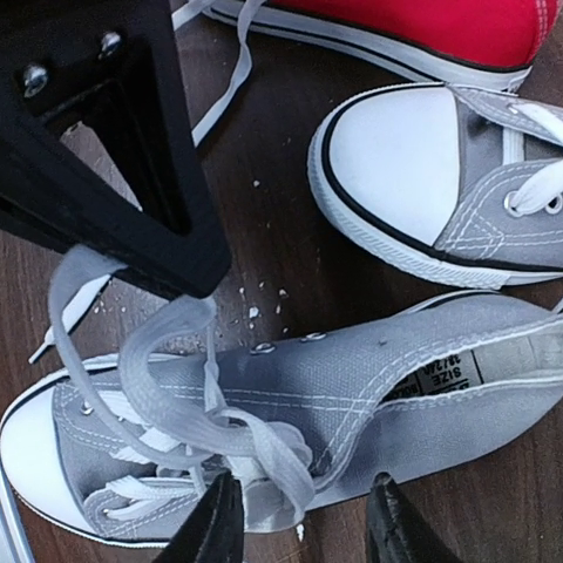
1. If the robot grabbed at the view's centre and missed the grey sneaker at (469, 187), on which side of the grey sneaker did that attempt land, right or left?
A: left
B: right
A
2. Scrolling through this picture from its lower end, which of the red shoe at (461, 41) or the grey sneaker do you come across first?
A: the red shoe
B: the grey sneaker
B
